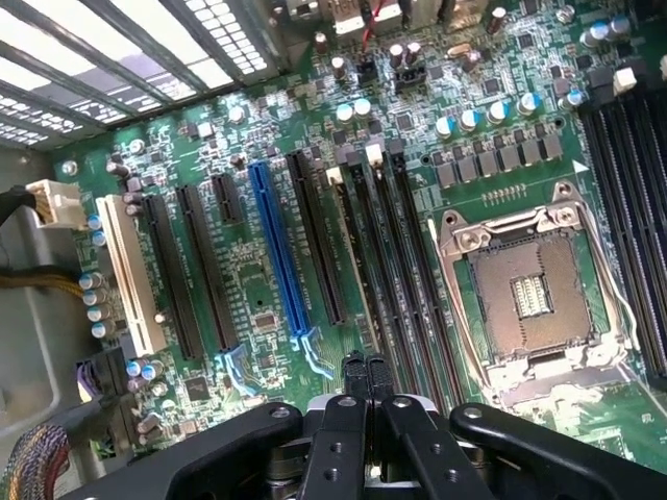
For a two-finger grasp, how wide is the CPU socket? Tell me briefly.
=> I'd say 7.8 cm.
For this image, determine the depth of the ram. Tell me briefly.
=> Roughly 21.0 cm.
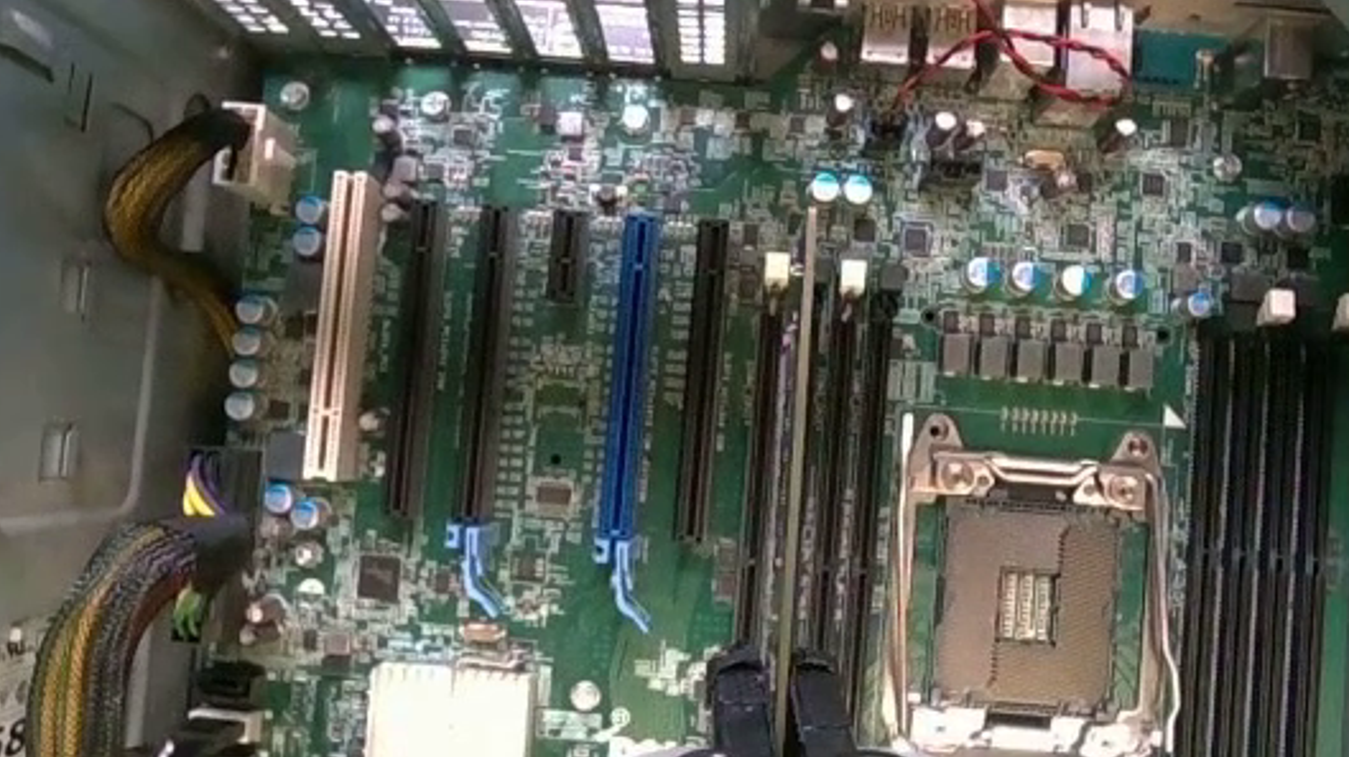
For a two-finger grasp, how wide is the processor socket? Tell me briefly.
=> I'd say 7.7 cm.
For this image, determine the depth of the processor socket. Tell me briefly.
=> Roughly 27.9 cm.
